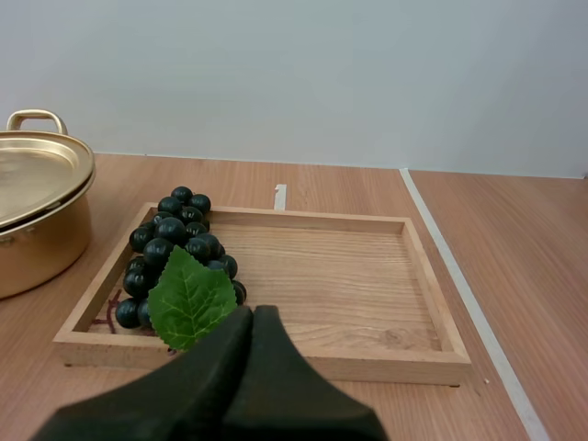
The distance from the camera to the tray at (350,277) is 30.2 cm.
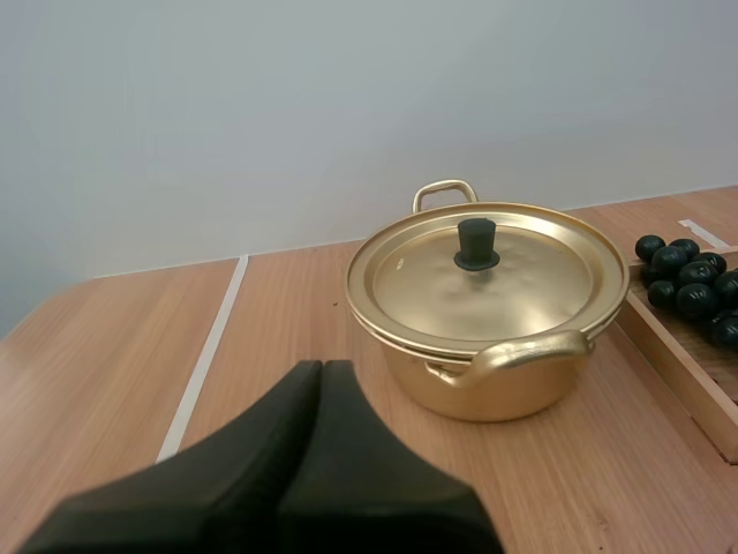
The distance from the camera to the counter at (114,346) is 39.1 cm.
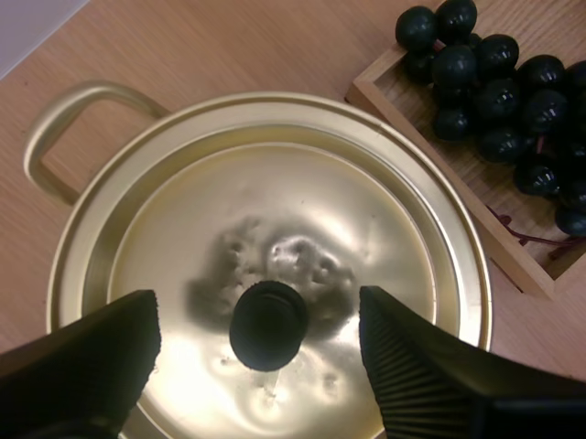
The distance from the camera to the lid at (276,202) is 14.0 cm.
